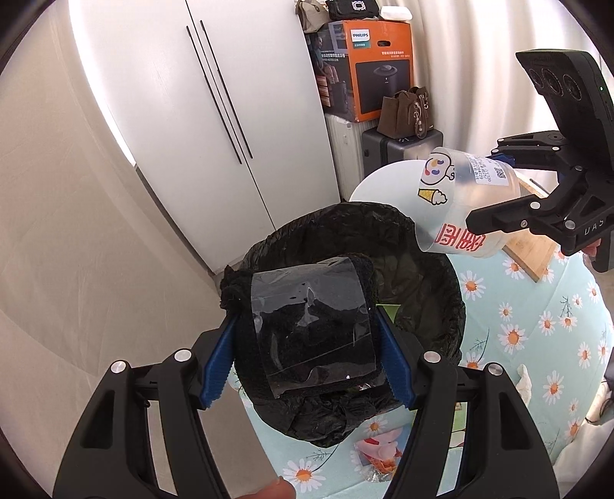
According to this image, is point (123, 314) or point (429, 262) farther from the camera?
point (123, 314)

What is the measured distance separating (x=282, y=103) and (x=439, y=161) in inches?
44.83

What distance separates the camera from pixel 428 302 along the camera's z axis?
0.27m

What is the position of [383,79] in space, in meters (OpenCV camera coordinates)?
(0.375, -0.818, 0.879)

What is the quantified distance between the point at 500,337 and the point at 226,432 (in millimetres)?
691

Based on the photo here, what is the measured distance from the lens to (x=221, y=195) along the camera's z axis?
3.928 ft

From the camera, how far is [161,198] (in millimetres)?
1029

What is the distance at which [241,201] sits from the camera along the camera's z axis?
1.28m

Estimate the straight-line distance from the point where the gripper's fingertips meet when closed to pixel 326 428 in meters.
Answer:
0.10

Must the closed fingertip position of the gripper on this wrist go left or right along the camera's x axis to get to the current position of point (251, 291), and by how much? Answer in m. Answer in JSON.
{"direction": "left", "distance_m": 0.024}

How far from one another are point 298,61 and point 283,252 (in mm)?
1114

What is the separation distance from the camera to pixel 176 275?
0.83 metres

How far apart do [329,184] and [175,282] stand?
3.616ft

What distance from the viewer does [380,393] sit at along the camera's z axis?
0.15 m

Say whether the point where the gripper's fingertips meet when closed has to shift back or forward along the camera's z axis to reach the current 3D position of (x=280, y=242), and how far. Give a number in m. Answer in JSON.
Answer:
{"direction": "forward", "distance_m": 0.165}

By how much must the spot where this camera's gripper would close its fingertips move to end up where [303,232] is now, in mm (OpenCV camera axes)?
(-3, -56, 176)

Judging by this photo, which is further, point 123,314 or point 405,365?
point 123,314

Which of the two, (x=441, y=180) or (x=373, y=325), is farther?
(x=441, y=180)

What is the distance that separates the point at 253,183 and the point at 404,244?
1110mm

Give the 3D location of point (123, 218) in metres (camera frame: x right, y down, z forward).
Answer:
(-0.582, -0.099, 0.585)

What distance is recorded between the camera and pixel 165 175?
974mm

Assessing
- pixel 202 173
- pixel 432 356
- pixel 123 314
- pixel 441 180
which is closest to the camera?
pixel 432 356

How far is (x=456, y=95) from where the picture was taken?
77.2 cm

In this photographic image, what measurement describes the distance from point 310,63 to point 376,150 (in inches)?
22.84

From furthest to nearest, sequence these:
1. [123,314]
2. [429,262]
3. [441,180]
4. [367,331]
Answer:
1. [123,314]
2. [429,262]
3. [441,180]
4. [367,331]

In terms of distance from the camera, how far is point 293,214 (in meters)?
1.51

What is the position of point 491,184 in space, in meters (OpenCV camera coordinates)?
(0.115, -0.041, 0.110)
